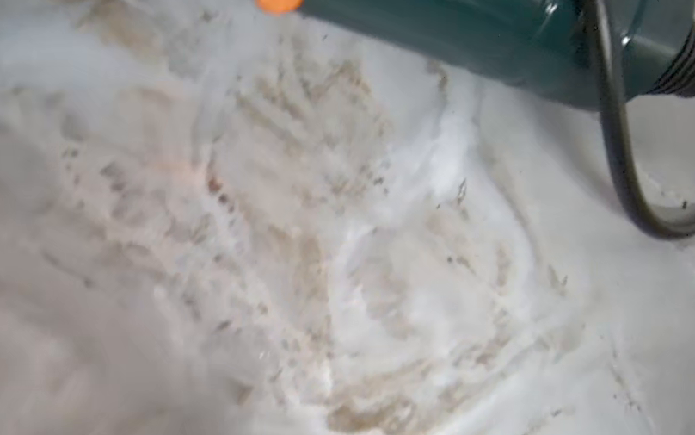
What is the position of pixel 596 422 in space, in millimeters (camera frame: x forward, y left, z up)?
(173, -66, -54)

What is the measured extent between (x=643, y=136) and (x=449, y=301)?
0.078 m

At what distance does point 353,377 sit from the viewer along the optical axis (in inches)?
5.63

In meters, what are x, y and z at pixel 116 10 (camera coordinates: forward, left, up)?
(0.135, 0.053, 0.044)

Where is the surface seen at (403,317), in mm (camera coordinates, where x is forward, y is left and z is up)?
(153, -13, -24)

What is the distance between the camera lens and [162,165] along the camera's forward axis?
5.20 inches

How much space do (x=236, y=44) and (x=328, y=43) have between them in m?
0.024

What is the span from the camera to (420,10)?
5.24 inches

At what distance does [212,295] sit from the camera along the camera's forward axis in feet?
0.430

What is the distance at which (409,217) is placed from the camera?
0.159 metres

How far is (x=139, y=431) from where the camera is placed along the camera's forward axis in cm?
11.7

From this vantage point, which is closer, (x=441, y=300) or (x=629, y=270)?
(x=441, y=300)

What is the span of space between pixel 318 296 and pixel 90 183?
59mm

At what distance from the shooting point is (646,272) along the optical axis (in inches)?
7.50

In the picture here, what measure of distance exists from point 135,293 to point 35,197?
0.095 feet

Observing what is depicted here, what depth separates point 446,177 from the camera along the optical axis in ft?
0.546

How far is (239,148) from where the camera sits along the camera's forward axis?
5.57 inches

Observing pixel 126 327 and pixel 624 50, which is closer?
pixel 126 327

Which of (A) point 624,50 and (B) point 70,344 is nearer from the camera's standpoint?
(B) point 70,344

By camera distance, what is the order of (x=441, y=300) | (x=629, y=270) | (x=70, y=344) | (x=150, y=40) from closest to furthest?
(x=70, y=344) < (x=150, y=40) < (x=441, y=300) < (x=629, y=270)

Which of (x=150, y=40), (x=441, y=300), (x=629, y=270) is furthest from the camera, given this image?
(x=629, y=270)

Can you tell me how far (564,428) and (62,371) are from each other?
0.436 feet

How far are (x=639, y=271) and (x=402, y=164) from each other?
7.8 cm
